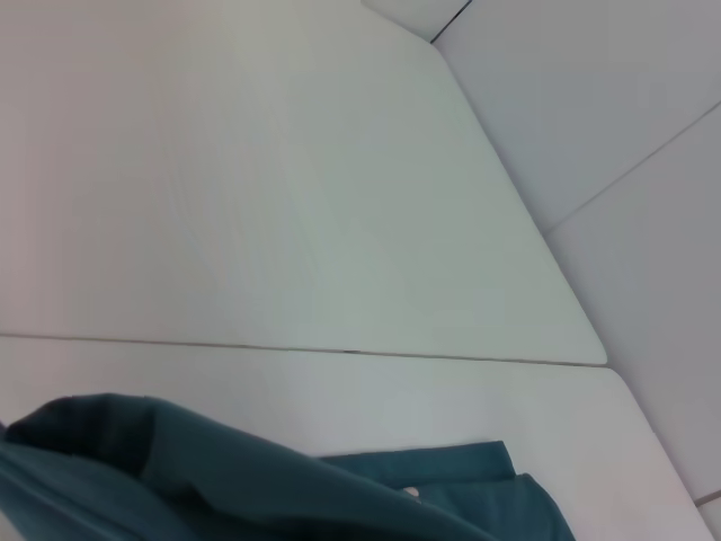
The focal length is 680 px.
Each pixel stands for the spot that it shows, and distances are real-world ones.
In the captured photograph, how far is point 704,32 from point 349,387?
2.130ft

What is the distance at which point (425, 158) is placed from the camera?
840mm

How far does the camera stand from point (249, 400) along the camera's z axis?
1.430 feet

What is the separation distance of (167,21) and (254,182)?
18.4cm

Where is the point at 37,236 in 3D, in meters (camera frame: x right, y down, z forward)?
(-0.184, -0.022, 0.404)

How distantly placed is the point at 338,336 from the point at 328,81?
37.0cm

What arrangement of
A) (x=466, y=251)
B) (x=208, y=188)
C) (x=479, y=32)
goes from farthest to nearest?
1. (x=479, y=32)
2. (x=466, y=251)
3. (x=208, y=188)

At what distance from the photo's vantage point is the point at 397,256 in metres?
0.66

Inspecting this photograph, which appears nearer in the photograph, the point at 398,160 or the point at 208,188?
the point at 208,188

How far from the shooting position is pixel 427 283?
2.197 ft

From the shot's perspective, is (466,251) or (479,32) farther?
(479,32)

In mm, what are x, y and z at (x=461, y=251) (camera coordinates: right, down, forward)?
(120, -25, 758)

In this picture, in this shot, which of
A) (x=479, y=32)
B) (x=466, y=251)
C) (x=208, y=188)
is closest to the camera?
(x=208, y=188)

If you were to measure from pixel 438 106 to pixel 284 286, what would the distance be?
0.54 meters

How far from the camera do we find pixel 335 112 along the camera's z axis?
0.75 m

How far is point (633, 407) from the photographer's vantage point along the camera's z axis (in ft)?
2.68

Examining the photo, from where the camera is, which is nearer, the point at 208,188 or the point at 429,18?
the point at 208,188

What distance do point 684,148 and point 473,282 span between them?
32.8cm

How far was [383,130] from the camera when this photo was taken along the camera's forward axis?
0.81 m

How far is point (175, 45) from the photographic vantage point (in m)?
0.62

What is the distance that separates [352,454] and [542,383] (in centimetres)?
30.7

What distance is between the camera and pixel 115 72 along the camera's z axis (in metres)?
0.54

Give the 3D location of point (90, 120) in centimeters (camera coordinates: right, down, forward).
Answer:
(-18.5, -10.9, 48.9)
